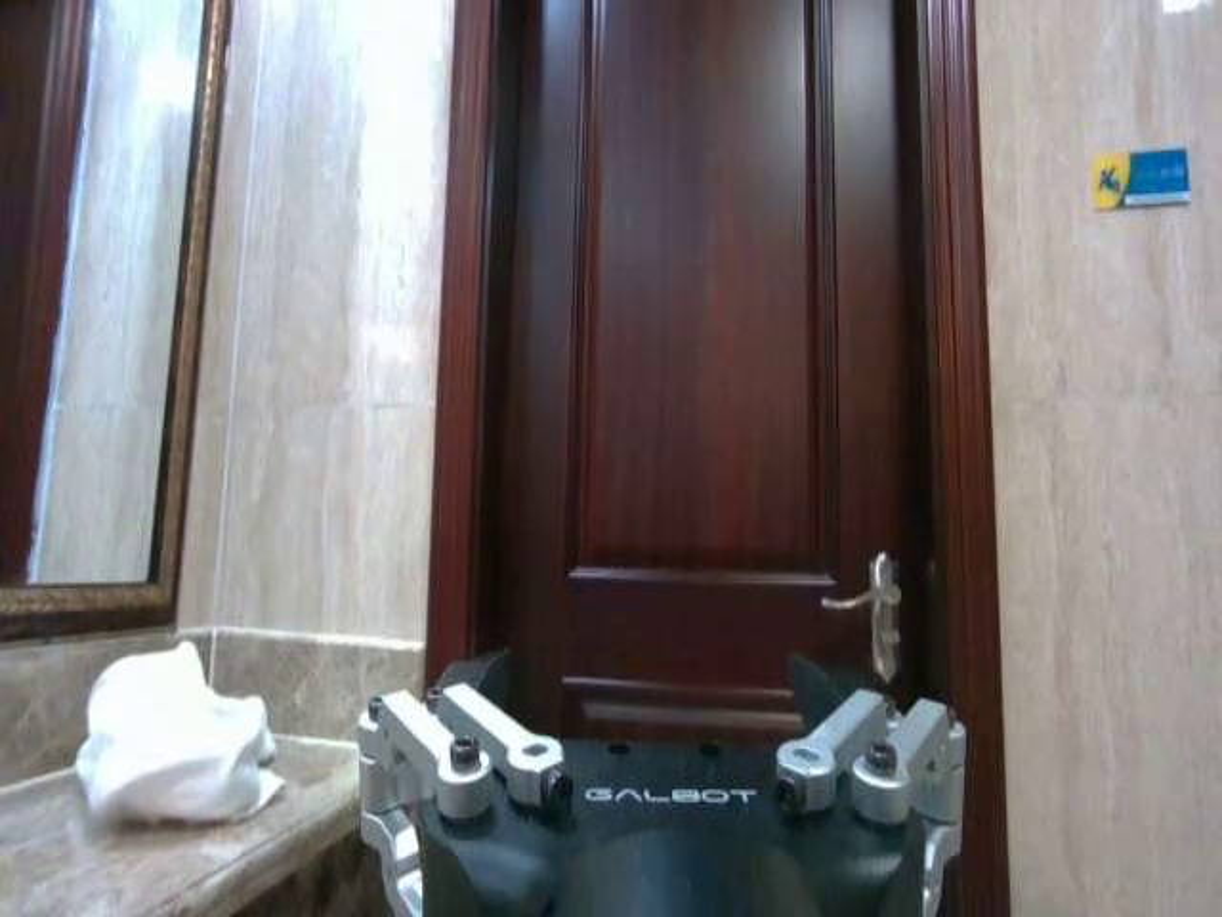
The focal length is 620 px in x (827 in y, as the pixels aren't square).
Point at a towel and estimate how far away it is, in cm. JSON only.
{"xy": [174, 746], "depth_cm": 60.3}
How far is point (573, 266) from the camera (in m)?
1.064
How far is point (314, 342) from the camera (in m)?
1.008
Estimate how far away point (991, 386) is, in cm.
86.0
